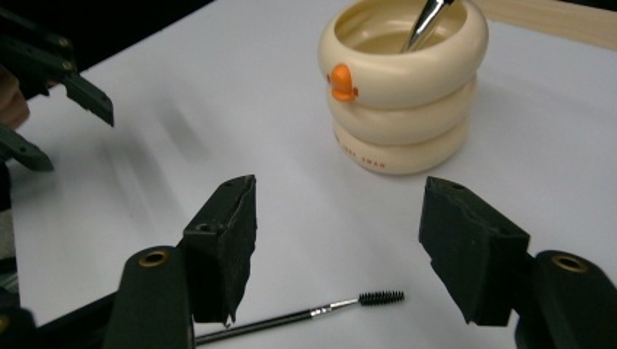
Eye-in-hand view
depth from camera for the point at (478,278) -> It's 7.2 cm away.
Tell me if the point at (245,96) is beyond 10 cm from the camera. -> yes
For the point at (512,127) and the point at (419,284), whose distance to the camera is larger? -> The point at (512,127) is the more distant one.
distance camera the point at (92,165) -> Around 34.0 cm.
Which is more close to camera, the point at (181,226) or the point at (202,118)? -> That would be the point at (181,226).
How much distance lies between the point at (181,226) and the point at (92,165), point to point? -> They're about 16.0 cm apart.
